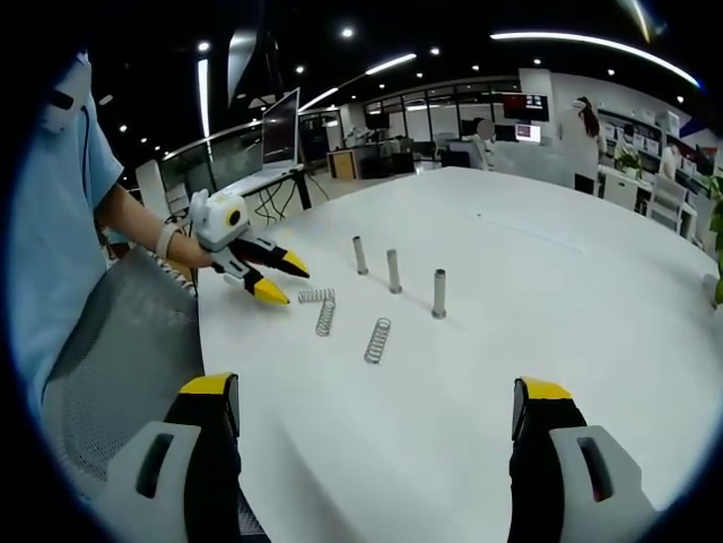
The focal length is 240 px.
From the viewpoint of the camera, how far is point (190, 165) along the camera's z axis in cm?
416.1

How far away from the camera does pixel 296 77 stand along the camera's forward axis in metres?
3.51

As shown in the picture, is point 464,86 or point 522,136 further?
point 464,86

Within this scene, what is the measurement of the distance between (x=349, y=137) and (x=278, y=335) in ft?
18.42

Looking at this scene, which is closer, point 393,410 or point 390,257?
point 393,410

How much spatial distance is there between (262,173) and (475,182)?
2.485 feet

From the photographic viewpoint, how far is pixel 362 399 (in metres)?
0.19

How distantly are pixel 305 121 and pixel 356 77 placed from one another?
5.580 ft

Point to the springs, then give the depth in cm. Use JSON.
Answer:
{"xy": [377, 339], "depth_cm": 24.8}

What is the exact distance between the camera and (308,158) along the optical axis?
525.3cm

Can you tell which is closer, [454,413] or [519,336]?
[454,413]

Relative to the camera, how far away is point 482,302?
268 millimetres

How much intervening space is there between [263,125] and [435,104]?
5621mm

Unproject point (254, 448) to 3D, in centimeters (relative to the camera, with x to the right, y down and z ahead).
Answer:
(-10.3, 15.2, 15.2)

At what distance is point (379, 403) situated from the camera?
186 millimetres

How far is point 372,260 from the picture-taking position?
1.290 ft

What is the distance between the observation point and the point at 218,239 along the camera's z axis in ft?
0.90

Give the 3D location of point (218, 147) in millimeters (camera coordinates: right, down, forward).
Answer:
(-3749, -3148, 4366)
